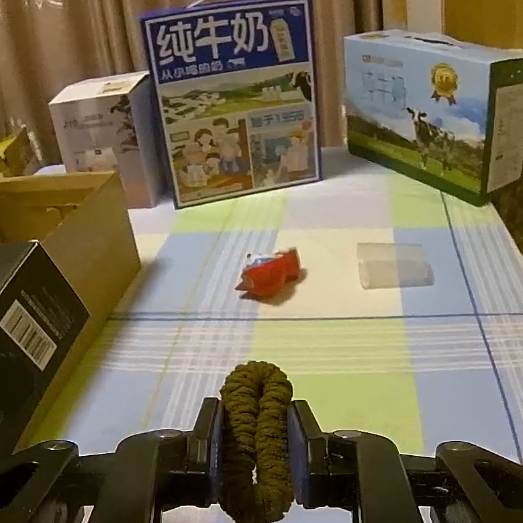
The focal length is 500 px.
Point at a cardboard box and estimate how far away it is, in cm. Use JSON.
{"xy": [436, 107], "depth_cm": 62.6}
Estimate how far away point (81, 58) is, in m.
1.608
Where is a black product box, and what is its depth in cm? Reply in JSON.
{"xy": [3, 310], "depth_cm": 16.6}
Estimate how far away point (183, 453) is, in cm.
9.6
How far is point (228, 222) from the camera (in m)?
0.672
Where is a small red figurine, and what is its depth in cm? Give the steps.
Position in the image: (264, 274)
Edges: (264, 255), (271, 298)
Size in the image = sqrt((271 - 264)^2 + (298 - 255)^2) = 44 px
Actual size: about 4.4 cm
Depth = focal length * actual size / size in the image = 500 * 4.4 / 44 = 50.0 cm
